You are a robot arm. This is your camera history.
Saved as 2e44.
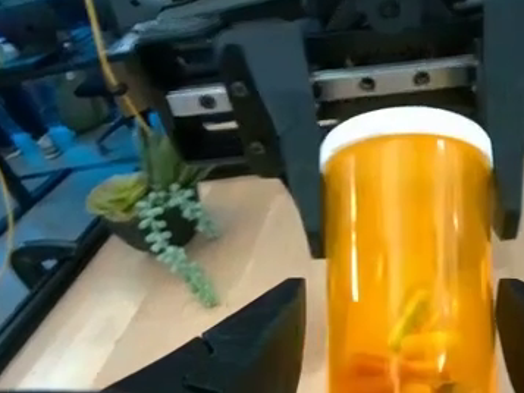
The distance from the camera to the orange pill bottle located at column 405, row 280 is 97 millimetres.
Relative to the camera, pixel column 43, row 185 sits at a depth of 3233 millimetres.
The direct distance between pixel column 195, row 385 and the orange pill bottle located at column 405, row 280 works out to 53 millimetres.
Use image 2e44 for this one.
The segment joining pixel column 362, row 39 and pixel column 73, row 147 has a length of 3788 millimetres.
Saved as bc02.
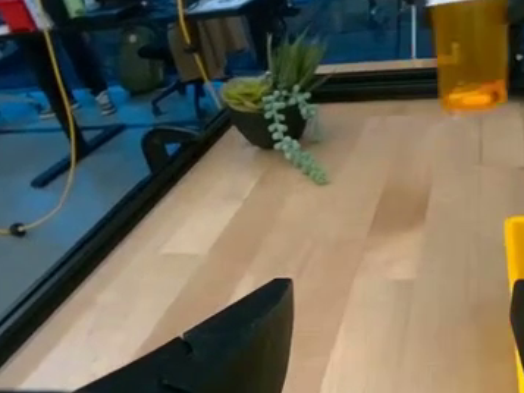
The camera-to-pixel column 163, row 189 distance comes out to 565 millimetres.
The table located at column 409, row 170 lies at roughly 488 millimetres from the camera.
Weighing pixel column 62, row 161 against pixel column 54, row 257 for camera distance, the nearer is pixel column 54, row 257.
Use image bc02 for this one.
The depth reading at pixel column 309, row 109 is 569 millimetres.
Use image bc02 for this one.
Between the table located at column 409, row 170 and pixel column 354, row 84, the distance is 253 millimetres.
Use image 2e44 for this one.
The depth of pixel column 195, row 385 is 62 millimetres.
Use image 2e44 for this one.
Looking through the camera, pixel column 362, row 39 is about 171 millimetres away.
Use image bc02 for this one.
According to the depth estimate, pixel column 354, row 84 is 699 millimetres from the camera.
